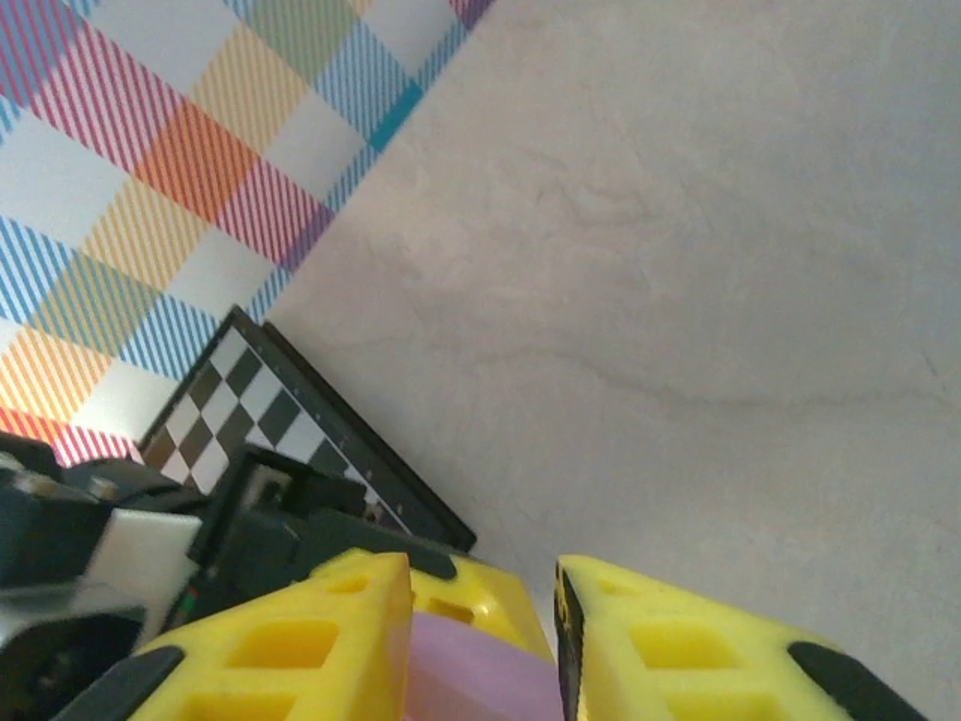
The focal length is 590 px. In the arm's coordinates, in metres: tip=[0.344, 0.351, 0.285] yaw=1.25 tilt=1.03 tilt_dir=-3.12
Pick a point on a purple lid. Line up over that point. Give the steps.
Purple lid: at (467, 681)
Where the gripper would land: (738, 639)
Gap right in the picture: about -0.013 m
Gap up in the picture: about -0.014 m
Picture right, in the arm's axes = (cos(yaw), sin(yaw)) = (cos(1.25), sin(1.25)) = (0.315, 0.949)
Picture up, in the arm's axes = (-sin(yaw), cos(yaw)) = (-0.949, 0.315)
Move = gap right * picture right + gap up * picture up = -0.013 * (0.315, 0.949) + (-0.014) * (-0.949, 0.315) = (0.009, -0.017) m
New position = tip + move = (0.344, 0.351) + (0.009, -0.017) = (0.353, 0.334) m
Distance to move = sqrt(0.009^2 + (-0.017)^2) = 0.019 m
Lined up before moving (within 0.02 m)? 0.019 < 0.02, so yes
